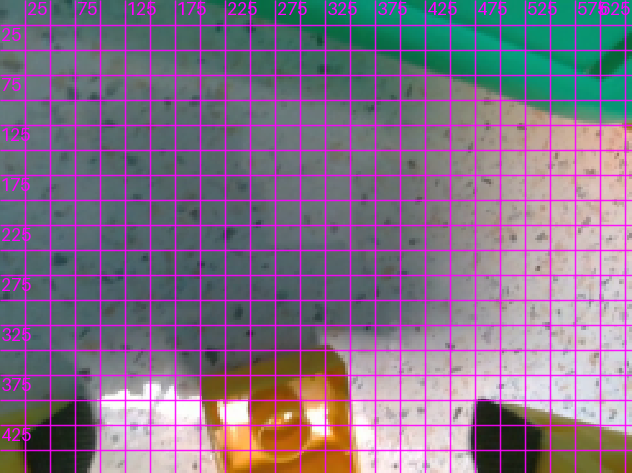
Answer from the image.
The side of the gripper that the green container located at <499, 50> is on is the right.
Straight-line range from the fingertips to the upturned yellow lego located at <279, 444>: 0.008 m.
